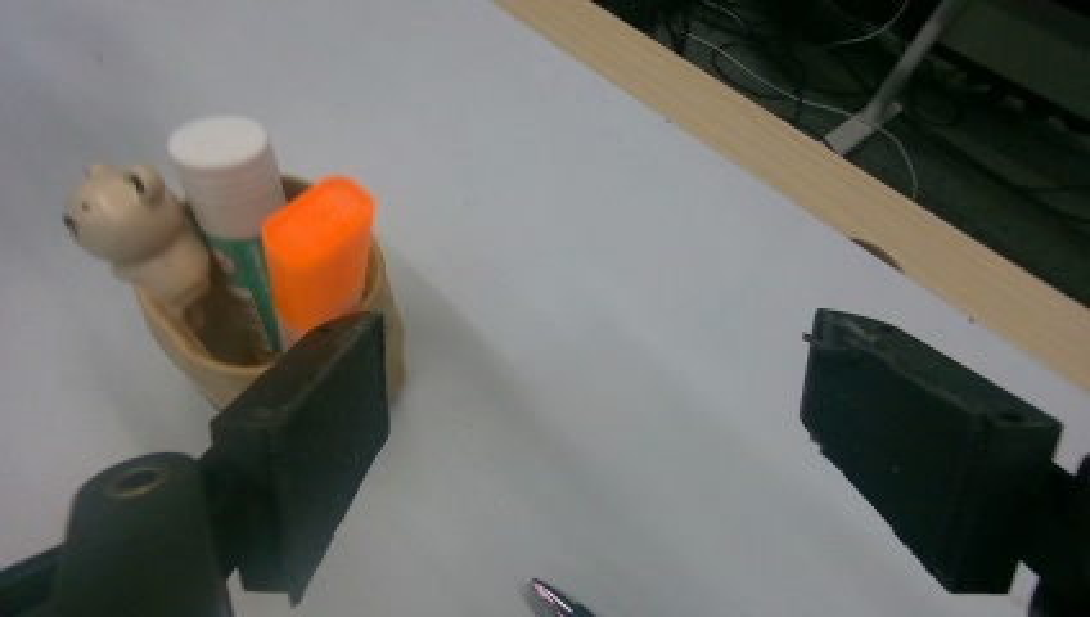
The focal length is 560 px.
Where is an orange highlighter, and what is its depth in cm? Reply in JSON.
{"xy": [314, 232], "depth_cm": 11.5}
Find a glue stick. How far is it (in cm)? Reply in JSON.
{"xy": [222, 147], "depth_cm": 15.0}
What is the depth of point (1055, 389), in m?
0.269
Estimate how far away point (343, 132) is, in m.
0.313
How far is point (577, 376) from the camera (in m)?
0.244
